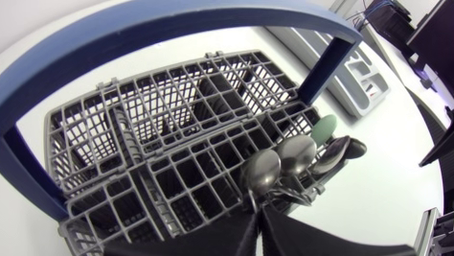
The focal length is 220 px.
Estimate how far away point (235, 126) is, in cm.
15.4
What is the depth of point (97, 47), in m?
0.04
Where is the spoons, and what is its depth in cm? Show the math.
Pixel: (275, 164)
Opposite edges: (244, 167), (272, 186)
Span in the image = √((272 − 244)² + (186 − 167)²) = 34 px
Real span ≈ 1.9 cm
Distance = focal length × real span ÷ span in the image = 220 × 1.9 ÷ 34 = 12.3 cm
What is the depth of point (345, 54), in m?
0.14
